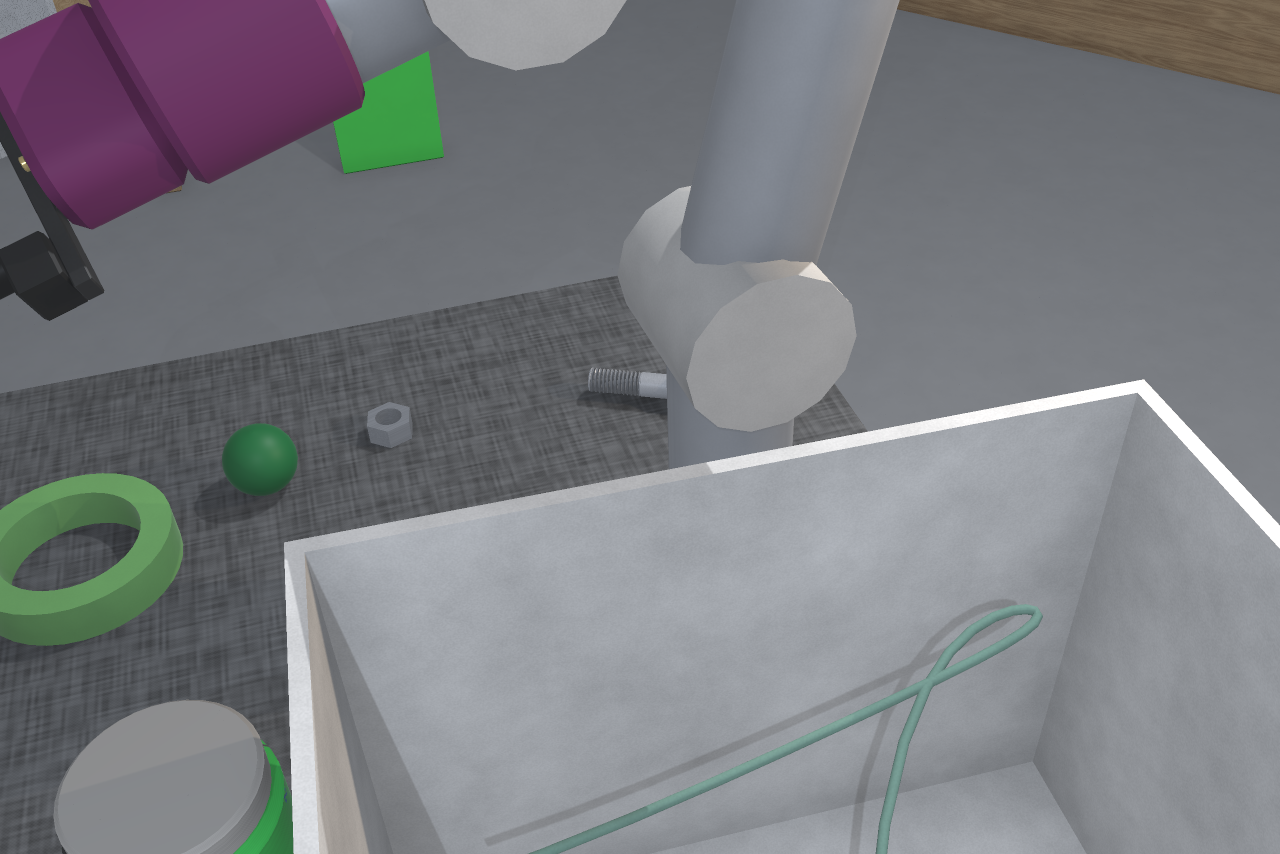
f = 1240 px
Looking through the camera, the spot at pixel (616, 125) is about 2.523 m away.
The range from the camera to the nut near (389, 425) is 0.760 m.
Looking through the camera, the ball near (259, 459) is about 0.707 m away.
The spot at pixel (522, 245) is at a depth of 2.176 m.
distance from the nut near (389, 425) to the ball near (259, 459) is roughly 0.085 m
The distance from the camera to the spot at pixel (0, 163) exceeds that to the spot at pixel (627, 809) by 1.970 m.
The real-world distance between the spot at pixel (0, 163) and the spot at pixel (678, 444) is approximately 2.381 m.
